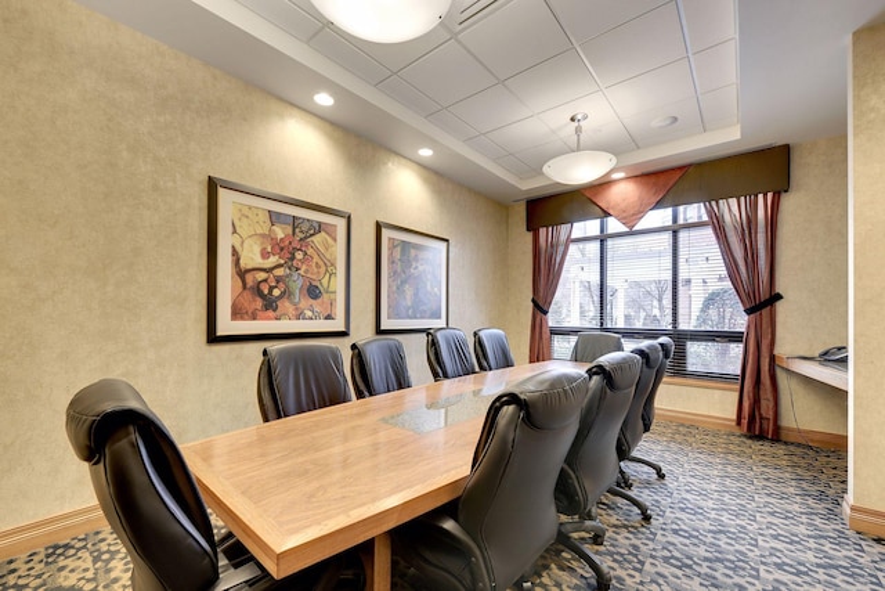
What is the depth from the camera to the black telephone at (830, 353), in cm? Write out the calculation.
Edge pixels: (816, 356), (848, 357)
Physical span across the view ≈ 26.8 cm
Span in pixels = sqrt((848 - 816)^2 + (357 - 356)^2) = 32 px
Focal length ≈ 370 px
Depth = focal length * physical span / span in pixels = 370 * 26.8 / 32 = 309.9 cm
